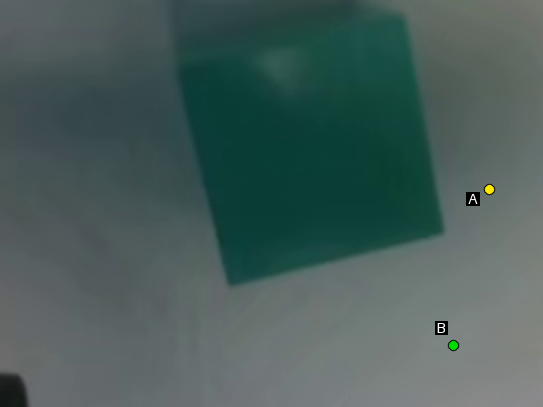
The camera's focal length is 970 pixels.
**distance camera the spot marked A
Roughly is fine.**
Roughly 224 mm

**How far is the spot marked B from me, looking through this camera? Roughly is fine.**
Roughly 233 mm

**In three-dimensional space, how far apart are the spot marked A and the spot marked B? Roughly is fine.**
Roughly 39 mm

